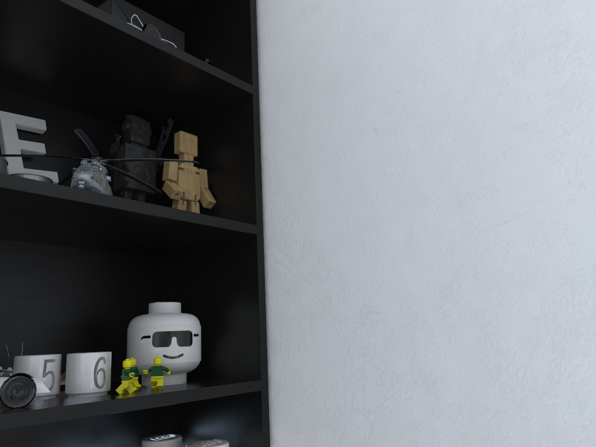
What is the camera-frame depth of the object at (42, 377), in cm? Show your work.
Edge pixels: (13, 372), (60, 372)
Real size across the view: about 7.4 cm
Apparent size = 60 - 13 = 47 px
Focal length: about 520 px
Distance from the camera = focal length * real size / apparent size = 520 * 7.4 / 47 = 81.9 cm
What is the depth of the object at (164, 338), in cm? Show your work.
Edge pixels: (164, 301), (164, 385)
Real size across the view: about 16.4 cm
Apparent size = 385 - 301 = 84 px
Distance from the camera = focal length * real size / apparent size = 520 * 16.4 / 84 = 101.5 cm
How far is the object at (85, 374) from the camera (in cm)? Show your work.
Edge pixels: (65, 374), (111, 374)
Real size across the view: about 7.3 cm
Apparent size = 111 - 65 = 46 px
Distance from the camera = focal length * real size / apparent size = 520 * 7.3 / 46 = 82.5 cm
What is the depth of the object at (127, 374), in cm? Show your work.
Edge pixels: (129, 358), (129, 393)
Real size across the view: about 5.6 cm
Apparent size = 393 - 358 = 35 px
Distance from the camera = focal length * real size / apparent size = 520 * 5.6 / 35 = 83.2 cm
